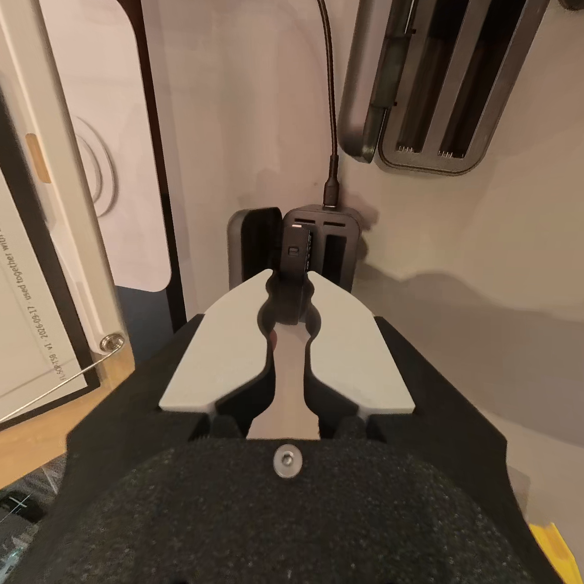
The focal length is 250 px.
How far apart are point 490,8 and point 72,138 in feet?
0.598

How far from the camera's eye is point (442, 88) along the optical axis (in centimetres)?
10.9

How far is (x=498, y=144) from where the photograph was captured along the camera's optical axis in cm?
14.7

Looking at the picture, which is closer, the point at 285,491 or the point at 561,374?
the point at 285,491

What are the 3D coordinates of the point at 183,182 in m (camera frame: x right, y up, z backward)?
(-0.092, 0.093, -0.208)

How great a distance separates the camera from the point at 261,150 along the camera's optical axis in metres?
0.183

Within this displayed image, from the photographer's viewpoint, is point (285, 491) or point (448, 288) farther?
point (448, 288)

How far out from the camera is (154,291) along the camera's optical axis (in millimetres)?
258

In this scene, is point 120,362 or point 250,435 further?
point 250,435

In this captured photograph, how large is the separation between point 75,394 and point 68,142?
0.139 metres

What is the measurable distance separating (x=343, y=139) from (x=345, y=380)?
0.087 meters

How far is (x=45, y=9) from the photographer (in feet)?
0.590

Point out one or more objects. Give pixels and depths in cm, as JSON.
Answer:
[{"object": "black battery", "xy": [295, 252], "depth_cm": 13.4}]

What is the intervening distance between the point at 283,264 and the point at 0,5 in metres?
0.136

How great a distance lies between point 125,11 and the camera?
17.2 centimetres

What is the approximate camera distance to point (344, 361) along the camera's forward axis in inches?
2.98

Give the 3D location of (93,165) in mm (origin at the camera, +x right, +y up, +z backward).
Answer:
(-170, 108, -211)

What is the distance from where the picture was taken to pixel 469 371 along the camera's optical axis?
205mm
